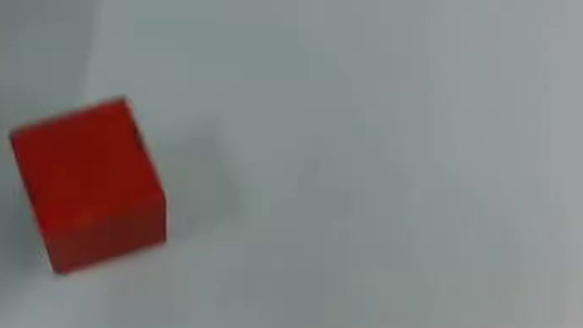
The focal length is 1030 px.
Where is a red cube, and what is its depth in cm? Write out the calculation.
Position in the image: (90, 180)
Opposite edges: (69, 114), (116, 255)
Size in the image = √((116 - 69)² + (255 - 114)²) = 149 px
Real size ≈ 6.1 cm
Depth = focal length · real size / size in the image = 1030 · 6.1 / 149 = 42.2 cm
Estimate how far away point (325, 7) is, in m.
0.487
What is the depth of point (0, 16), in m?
0.490
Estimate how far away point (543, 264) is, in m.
0.427
